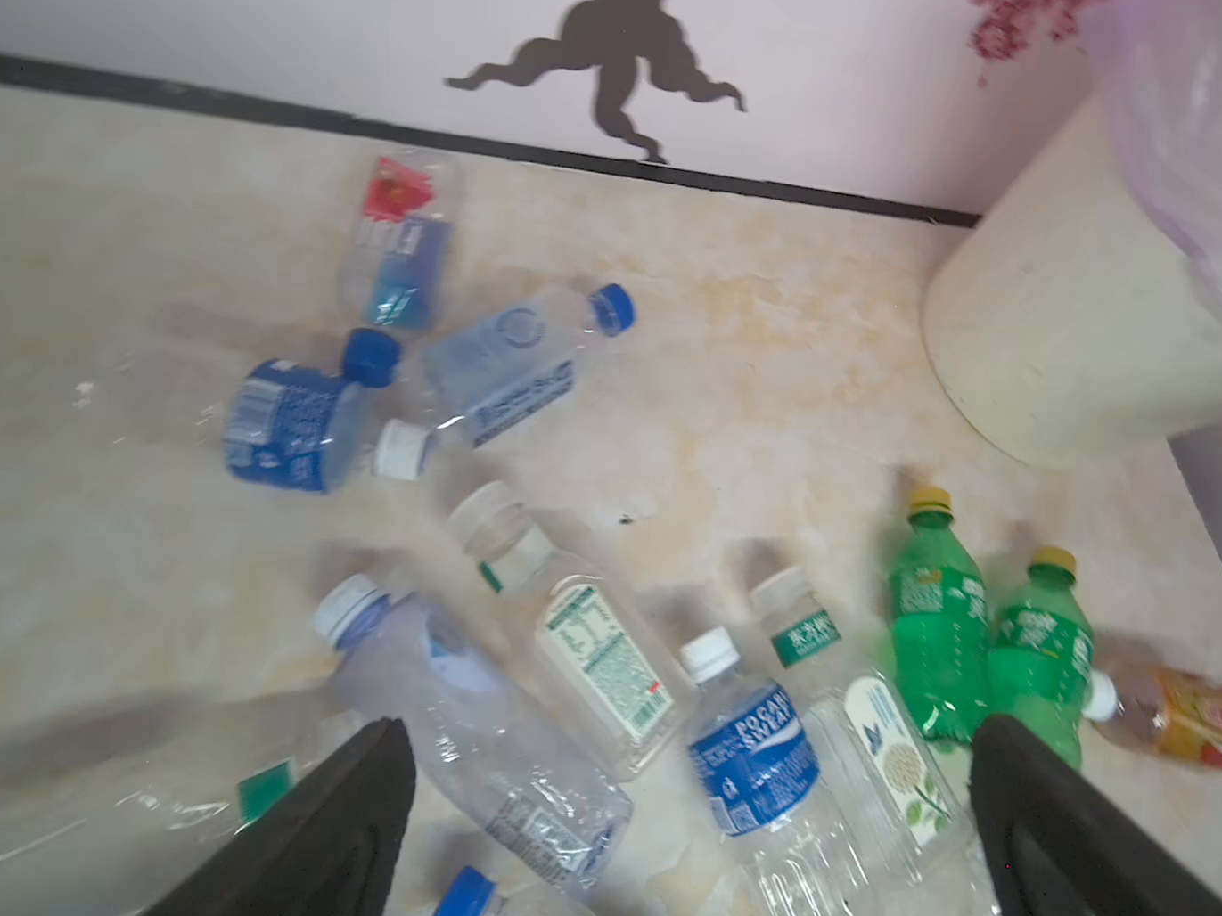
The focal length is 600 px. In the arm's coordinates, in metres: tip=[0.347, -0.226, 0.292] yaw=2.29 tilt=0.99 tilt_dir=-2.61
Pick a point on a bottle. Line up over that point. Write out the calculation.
Bottle: pixel (608, 679)
Where the gripper would land: (546, 763)
Gap right in the picture ≈ 0.026 m
Gap up in the picture ≈ 0.036 m
Picture right, in the arm's axes = (cos(yaw), sin(yaw)) = (cos(2.29), sin(2.29)) = (-0.659, 0.752)
Picture up, in the arm's axes = (-sin(yaw), cos(yaw)) = (-0.752, -0.659)
Move = gap right · picture right + gap up · picture up = 0.026 · (-0.659, 0.752) + 0.036 · (-0.752, -0.659) = (-0.044, -0.004) m
Goal = tip + move = (0.347, -0.226) + (-0.044, -0.004) = (0.303, -0.230) m
Distance to move = √((-0.044)² + (-0.004)²) = 0.044 m
Lined up to begin with (within 0.02 m)? 0.044 ≥ 0.02, so no
